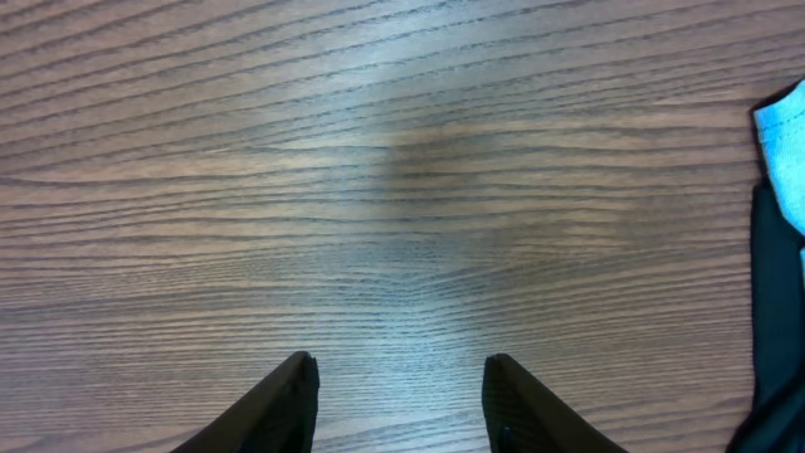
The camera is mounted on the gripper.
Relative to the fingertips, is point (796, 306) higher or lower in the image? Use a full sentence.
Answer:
In the image, point (796, 306) appears higher than the fingertips.
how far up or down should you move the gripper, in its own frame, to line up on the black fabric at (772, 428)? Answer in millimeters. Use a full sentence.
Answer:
The gripper's vertical error to the black fabric at (772, 428), expressed in its own frame, is 121 mm down.
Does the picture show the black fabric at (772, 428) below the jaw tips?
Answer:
Yes.
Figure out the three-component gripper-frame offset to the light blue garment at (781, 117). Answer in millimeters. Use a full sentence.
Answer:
To touch the light blue garment, the robot must shift its gripper 162 mm to the right, 41 mm up and 105 mm forward.
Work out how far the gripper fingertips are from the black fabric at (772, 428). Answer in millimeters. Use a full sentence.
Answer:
The Euclidean distance from the gripper fingertips to the black fabric at (772, 428) is 251 mm.
